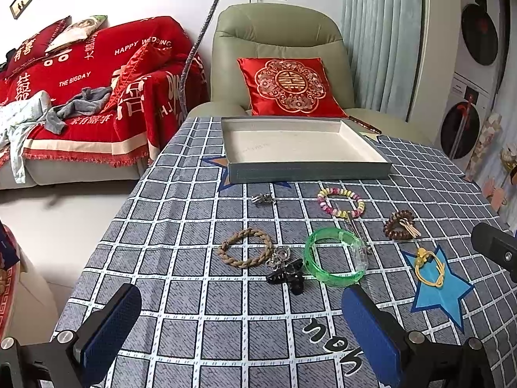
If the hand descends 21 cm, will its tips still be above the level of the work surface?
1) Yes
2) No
2
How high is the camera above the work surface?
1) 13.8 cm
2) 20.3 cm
2
